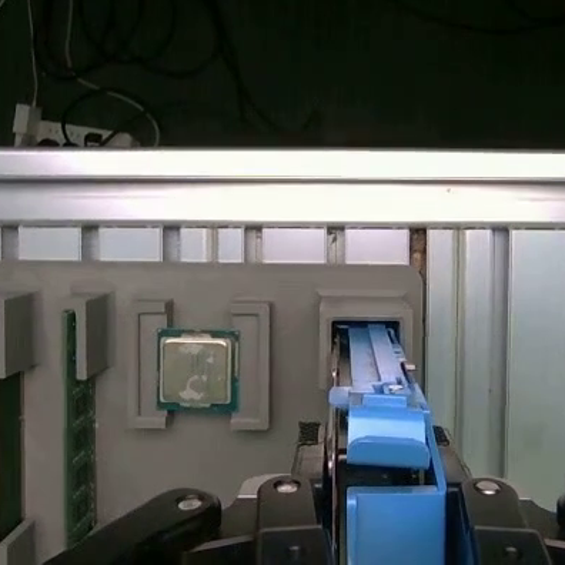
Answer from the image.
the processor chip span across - 36 mm
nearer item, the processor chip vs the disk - the disk
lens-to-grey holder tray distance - 266 mm
